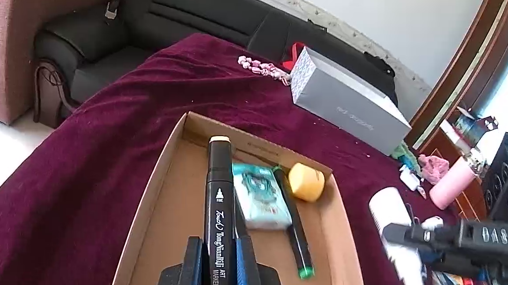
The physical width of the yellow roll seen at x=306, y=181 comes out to 4 centimeters.
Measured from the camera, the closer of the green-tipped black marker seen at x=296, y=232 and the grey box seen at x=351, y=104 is the green-tipped black marker.
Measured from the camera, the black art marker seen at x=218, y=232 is 12 centimeters away.
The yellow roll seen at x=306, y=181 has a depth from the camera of 29 centimeters.
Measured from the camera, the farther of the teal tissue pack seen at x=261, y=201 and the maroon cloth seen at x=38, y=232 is the teal tissue pack.
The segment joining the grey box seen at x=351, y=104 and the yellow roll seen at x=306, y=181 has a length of 32 centimeters.
